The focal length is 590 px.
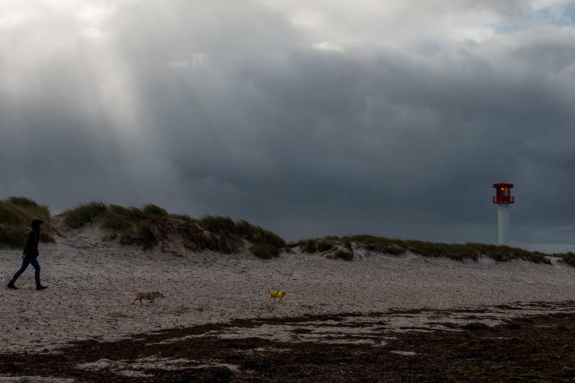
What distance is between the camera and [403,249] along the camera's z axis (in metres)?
29.1

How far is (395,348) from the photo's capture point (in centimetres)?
944

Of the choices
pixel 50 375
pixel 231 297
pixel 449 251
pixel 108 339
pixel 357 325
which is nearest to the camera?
pixel 50 375

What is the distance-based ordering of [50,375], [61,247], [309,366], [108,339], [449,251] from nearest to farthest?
[50,375], [309,366], [108,339], [61,247], [449,251]

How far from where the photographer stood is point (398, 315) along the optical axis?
14446mm

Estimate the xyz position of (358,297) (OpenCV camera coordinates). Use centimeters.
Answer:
(210, 314, 1758)

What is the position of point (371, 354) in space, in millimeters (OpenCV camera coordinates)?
(1213, 2379, 8643)

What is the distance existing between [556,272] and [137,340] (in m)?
29.0

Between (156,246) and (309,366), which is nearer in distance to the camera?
(309,366)

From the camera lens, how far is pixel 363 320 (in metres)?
13.0

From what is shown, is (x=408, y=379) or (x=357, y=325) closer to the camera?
(x=408, y=379)

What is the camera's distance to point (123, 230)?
21898mm

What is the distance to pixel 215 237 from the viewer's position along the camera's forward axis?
2412 cm

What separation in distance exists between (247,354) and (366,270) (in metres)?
17.0

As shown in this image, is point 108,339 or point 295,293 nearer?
point 108,339

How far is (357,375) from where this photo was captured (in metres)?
7.13

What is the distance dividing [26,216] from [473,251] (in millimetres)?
22397

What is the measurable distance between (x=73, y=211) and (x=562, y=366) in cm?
1988

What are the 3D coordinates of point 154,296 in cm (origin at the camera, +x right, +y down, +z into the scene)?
(-302, 239, 1327)

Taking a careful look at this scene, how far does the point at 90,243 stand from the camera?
21.1m

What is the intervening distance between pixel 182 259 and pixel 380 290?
733 cm

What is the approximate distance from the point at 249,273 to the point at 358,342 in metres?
11.5

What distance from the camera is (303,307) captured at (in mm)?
14725
